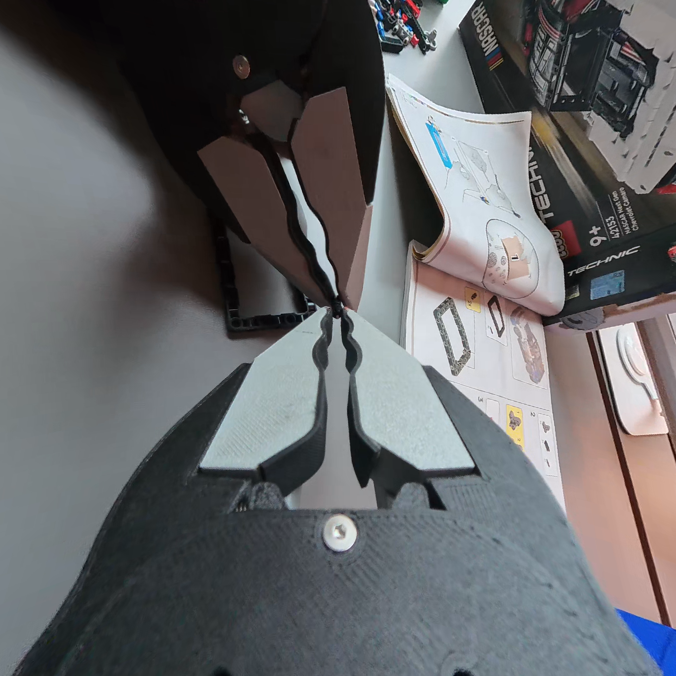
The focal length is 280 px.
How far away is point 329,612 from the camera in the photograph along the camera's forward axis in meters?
0.041

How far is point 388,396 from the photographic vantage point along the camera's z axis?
8.3 centimetres

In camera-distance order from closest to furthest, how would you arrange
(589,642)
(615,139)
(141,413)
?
1. (589,642)
2. (141,413)
3. (615,139)

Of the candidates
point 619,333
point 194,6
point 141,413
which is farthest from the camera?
point 619,333

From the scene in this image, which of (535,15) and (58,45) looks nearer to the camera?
(58,45)

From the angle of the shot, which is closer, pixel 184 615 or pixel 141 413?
pixel 184 615

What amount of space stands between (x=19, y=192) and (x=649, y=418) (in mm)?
671

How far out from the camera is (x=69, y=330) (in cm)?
13.2

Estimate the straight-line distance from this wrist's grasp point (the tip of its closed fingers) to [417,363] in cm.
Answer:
6.7

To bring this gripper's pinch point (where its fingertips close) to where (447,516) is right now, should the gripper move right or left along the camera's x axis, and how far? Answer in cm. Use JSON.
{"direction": "right", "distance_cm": 2.1}

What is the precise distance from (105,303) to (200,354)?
0.051 m

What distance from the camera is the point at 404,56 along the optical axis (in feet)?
1.060

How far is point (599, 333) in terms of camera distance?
0.390m

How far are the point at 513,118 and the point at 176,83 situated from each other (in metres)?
0.403

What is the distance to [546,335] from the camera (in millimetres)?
329

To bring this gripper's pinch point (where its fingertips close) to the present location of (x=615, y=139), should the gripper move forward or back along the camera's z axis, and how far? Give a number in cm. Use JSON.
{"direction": "forward", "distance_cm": 12.8}

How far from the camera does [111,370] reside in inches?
5.37

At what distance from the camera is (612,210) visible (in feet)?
0.940

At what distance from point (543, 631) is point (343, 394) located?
15.2 centimetres

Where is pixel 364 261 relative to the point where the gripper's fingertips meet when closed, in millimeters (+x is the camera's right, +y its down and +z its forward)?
(14, -25, -8)

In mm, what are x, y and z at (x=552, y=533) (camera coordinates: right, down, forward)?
(40, 37, 54)

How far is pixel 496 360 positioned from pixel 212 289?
0.815 feet

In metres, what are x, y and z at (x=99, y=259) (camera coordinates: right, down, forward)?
(-0.121, -0.040, 0.145)

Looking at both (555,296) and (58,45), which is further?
(555,296)

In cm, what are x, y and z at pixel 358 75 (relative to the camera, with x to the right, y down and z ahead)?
(0.7, -9.0, 9.8)

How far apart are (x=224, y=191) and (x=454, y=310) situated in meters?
0.207

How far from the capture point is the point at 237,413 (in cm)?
7.8
